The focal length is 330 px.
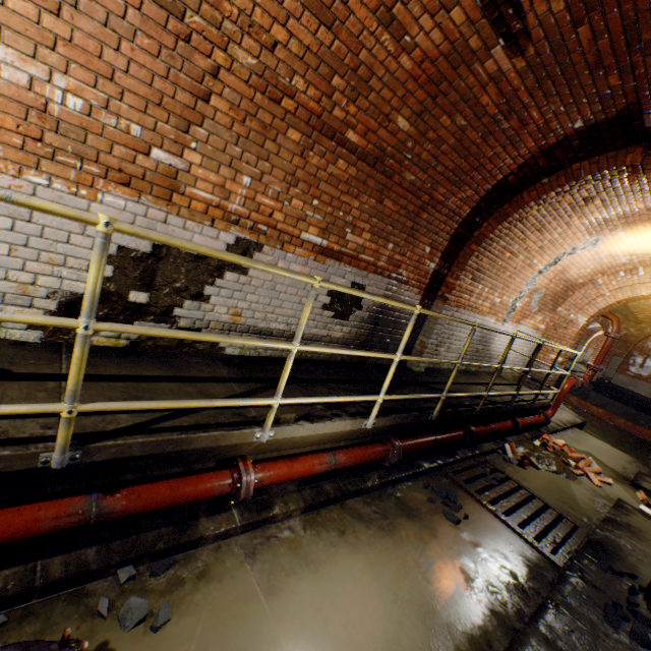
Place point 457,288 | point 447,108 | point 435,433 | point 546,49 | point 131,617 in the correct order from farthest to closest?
point 457,288, point 435,433, point 447,108, point 546,49, point 131,617

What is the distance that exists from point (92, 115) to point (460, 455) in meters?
6.01

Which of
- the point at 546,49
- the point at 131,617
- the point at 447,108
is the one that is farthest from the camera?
the point at 447,108

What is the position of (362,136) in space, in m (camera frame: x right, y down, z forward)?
(0.38, -1.95, 3.36)

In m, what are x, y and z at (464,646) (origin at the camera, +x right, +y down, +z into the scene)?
(1.06, 2.44, 2.48)

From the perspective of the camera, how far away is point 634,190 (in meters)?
4.86

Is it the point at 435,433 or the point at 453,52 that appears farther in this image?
the point at 435,433

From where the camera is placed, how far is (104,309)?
2.83 metres

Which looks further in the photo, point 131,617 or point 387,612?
point 387,612

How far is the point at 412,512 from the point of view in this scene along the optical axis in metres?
3.74

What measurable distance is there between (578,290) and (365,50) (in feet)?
30.0

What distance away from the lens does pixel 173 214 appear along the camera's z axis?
285cm

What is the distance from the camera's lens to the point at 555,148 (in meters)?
4.05

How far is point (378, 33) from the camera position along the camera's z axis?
2.65 meters

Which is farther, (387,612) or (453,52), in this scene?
(453,52)

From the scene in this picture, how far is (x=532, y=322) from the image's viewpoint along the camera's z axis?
8.70 m

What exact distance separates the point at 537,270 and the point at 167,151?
741 centimetres

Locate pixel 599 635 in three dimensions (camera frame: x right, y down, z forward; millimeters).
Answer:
(2365, 2673, 2809)

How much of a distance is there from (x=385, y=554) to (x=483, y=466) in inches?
121

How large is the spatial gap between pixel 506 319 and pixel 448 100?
18.8ft

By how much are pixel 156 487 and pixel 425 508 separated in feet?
10.1

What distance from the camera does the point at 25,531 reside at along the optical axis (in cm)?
179

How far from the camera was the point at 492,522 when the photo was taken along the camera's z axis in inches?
160
